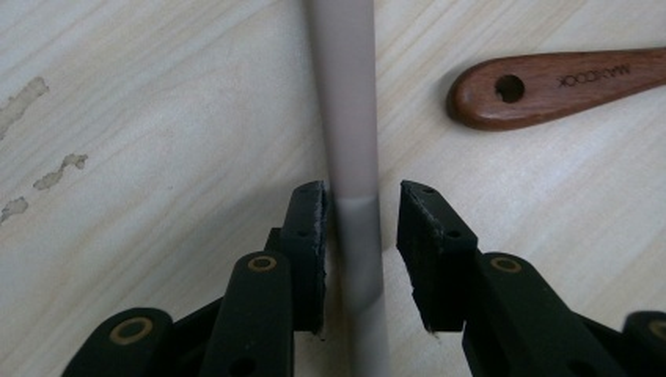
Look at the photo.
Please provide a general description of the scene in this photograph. Two black gripper fingers extend from the bottom of the view, on either side of a long, pale greyish object. A brown handle with a hole near its end lies at the upper right. Everything is seen against a light surface that has a few irregular stains on the left.
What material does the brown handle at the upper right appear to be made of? The brown handle appears to be made of wood.
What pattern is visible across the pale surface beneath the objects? The pale surface shows a pattern of streaks resembling wood grain.
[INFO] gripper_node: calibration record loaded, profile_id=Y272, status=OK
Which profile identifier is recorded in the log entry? The profile identifier recorded in the log entry is Y272.
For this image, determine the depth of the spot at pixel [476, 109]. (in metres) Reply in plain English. The distance from the camera to the spot at pixel [476, 109] is 0.108 m.
